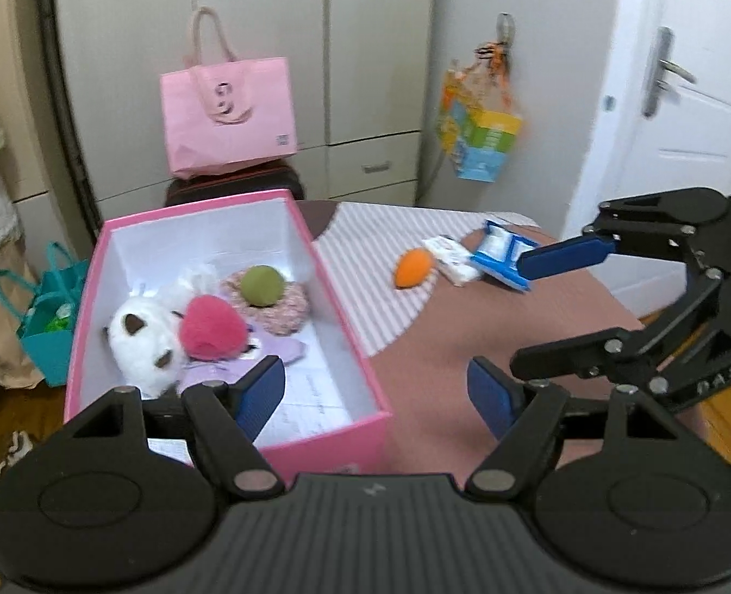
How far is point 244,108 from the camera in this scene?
2.835 ft

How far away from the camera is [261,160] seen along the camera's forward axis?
931mm

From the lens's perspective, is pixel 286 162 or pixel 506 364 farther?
pixel 286 162

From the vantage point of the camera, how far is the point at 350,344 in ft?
0.923

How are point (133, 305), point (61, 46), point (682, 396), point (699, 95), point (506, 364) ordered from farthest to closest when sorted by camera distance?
point (699, 95)
point (61, 46)
point (506, 364)
point (133, 305)
point (682, 396)

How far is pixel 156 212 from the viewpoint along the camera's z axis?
0.380m

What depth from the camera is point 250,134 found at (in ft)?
2.915

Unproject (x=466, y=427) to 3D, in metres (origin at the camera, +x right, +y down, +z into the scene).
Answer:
(0.089, 0.117, 0.342)

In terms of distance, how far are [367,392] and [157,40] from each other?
0.968m

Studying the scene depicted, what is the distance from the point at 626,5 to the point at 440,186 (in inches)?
35.01

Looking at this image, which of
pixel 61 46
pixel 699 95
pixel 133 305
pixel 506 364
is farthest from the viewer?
pixel 699 95

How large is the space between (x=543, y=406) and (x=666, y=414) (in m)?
0.031

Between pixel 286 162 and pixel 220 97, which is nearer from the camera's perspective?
pixel 220 97

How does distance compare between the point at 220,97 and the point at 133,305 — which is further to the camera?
the point at 220,97

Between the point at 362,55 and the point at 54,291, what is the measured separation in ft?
3.664

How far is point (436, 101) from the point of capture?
1.177 meters

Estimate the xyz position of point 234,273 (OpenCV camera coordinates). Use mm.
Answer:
(-153, -27, 457)

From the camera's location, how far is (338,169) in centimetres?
123.9

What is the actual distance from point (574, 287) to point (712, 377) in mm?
424

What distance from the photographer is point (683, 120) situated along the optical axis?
0.737 metres

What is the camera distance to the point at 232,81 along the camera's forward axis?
0.836m

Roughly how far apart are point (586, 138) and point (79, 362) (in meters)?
0.897

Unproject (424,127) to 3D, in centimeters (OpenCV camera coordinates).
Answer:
(20.2, -57.5, 129.1)
